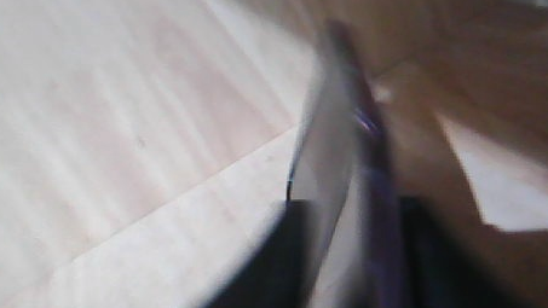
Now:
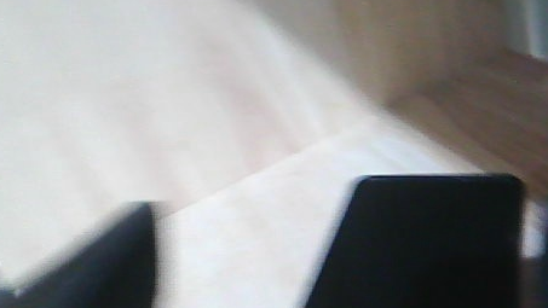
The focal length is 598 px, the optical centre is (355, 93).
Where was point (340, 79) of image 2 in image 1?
[313, 52]
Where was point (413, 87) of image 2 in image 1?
[398, 53]
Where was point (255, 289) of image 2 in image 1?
hidden
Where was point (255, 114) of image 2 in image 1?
[221, 99]
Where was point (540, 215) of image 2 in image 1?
[537, 172]
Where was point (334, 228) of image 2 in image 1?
hidden
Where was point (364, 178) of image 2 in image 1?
hidden
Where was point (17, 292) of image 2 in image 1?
on the gripper
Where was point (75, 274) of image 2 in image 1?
on the gripper
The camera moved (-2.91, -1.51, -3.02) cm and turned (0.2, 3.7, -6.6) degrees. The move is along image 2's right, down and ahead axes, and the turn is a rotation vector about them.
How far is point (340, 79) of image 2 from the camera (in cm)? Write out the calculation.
In image 1: (313, 52)
Lens distortion: small
Without the rotation = (313, 52) rotated by (-0.2, -3.7, 6.6) degrees = (279, 47)
Parallax in x = 279 - 340 = -61 px
Pixels from centre = 279 - 355 = -76 px
Depth = (focal length * move right - pixels from centre * move ahead) / parallax = (598 * (-2.91) - (-76) * (-3.02)) / (-61) = (-1740.18 - 229.52) / (-61) = -1969.7 / (-61) = 32.3 cm
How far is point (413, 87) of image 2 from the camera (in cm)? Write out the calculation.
In image 1: (398, 53)
Lens distortion: small
Without the rotation = (398, 53) rotated by (-0.2, -3.7, 6.6) degrees = (364, 58)
Parallax in x = 364 - 413 = -49 px
Pixels from centre = 364 - 355 = 9 px
Depth = (focal length * move right - pixels from centre * move ahead) / parallax = (598 * (-2.91) - 9 * (-3.02)) / (-49) = (-1740.18 - (-27.18)) / (-49) = -1713 / (-49) = 35.0 cm
